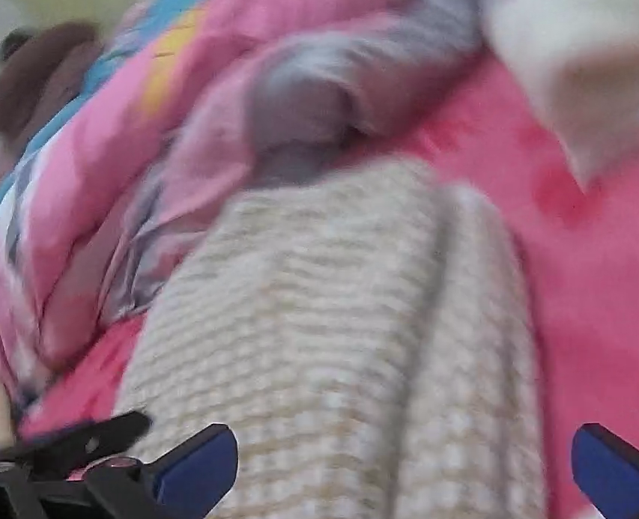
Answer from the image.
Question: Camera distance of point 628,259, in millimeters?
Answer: Depth: 240 mm.

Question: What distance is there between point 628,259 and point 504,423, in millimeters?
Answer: My estimate is 117 mm.

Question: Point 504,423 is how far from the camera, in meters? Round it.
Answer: I'd estimate 0.18 m.

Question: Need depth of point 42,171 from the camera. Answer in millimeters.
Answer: 718 mm.

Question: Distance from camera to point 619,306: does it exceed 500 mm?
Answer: no

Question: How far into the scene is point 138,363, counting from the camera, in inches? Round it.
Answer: About 12 in.

